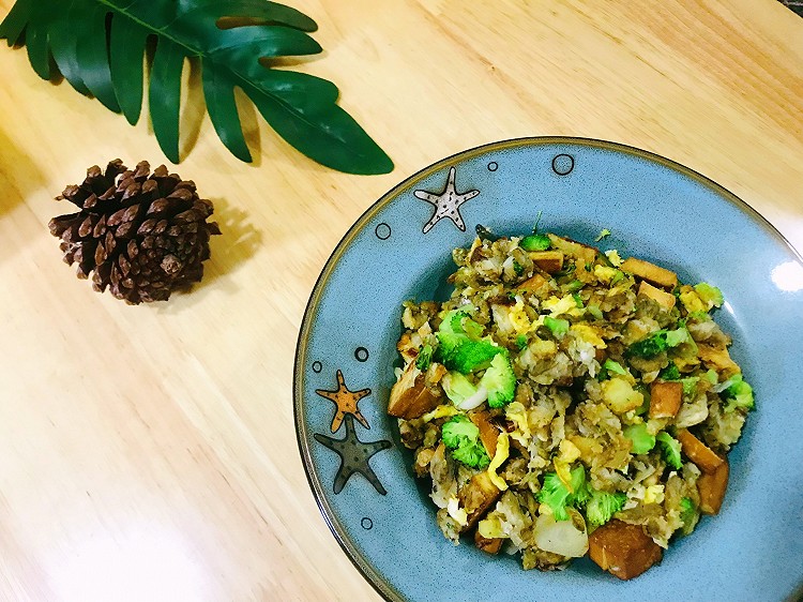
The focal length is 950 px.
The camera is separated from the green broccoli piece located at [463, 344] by 40 cm.
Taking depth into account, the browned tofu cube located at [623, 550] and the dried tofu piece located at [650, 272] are 12 cm apart.
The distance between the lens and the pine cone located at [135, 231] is 43 cm.
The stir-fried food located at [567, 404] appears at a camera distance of 40 cm.
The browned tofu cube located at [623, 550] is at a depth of 38 cm.
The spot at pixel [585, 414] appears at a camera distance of 40 cm.
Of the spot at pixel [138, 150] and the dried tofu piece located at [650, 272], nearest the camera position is the dried tofu piece located at [650, 272].
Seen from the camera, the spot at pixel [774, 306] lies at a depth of 40 cm.
